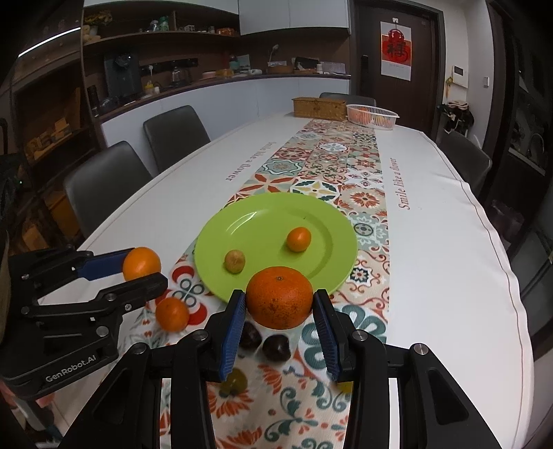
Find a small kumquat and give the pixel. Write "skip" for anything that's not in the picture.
(299, 238)
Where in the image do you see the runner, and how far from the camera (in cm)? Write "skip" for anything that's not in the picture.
(346, 166), 49.1 centimeters
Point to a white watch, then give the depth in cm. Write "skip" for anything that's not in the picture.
skip
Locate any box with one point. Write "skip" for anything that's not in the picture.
(319, 107)
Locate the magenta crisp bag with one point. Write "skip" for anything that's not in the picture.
skip
